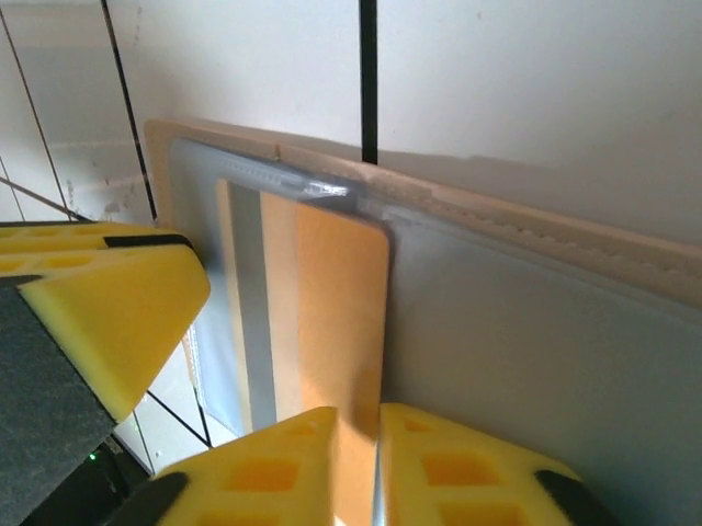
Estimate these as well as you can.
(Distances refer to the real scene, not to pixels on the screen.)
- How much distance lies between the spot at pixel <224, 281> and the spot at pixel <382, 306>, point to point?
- 51mm
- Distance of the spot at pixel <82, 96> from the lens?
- 161mm
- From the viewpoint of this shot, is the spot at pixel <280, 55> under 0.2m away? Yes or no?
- yes
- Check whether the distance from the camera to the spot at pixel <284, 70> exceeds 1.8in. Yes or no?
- yes
